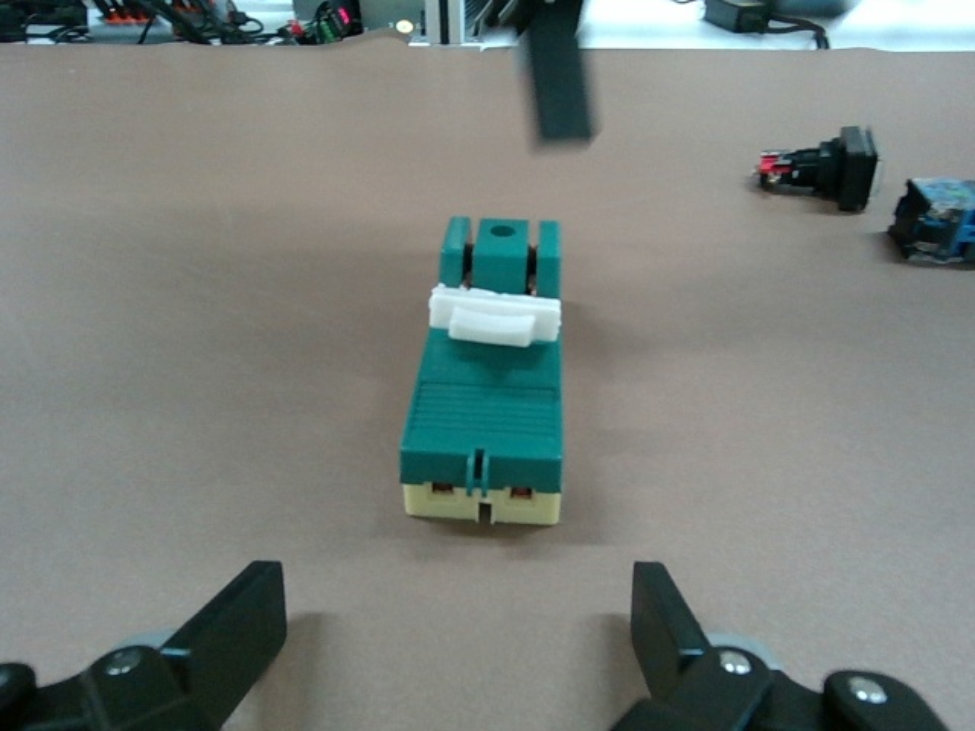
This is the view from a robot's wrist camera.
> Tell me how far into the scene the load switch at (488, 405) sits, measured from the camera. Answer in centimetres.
16.5cm.
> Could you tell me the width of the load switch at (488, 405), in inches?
My estimate is 1.7in.
